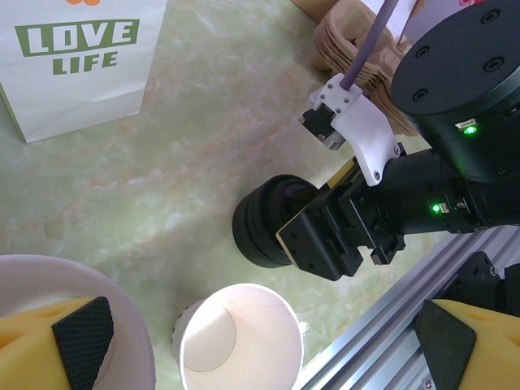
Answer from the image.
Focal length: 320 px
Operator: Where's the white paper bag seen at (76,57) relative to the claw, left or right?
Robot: Left
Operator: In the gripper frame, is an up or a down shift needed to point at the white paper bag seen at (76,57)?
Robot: Up
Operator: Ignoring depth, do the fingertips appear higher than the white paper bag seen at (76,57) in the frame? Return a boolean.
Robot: False
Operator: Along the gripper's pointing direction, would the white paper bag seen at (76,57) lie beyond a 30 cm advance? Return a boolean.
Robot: False
